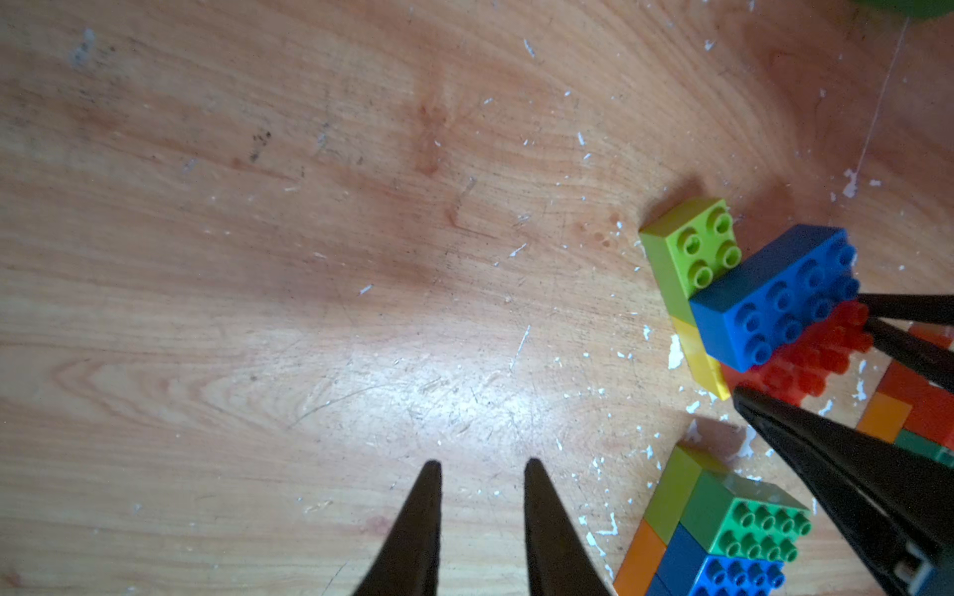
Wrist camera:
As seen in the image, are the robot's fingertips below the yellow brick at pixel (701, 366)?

Yes.

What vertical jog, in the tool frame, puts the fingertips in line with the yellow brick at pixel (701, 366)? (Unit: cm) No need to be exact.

Shift 3 cm down.

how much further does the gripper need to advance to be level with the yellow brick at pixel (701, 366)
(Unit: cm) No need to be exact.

Around 8 cm to go.

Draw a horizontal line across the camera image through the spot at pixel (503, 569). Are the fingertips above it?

Yes.

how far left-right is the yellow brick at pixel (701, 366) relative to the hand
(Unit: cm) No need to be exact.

12 cm to the right or so.

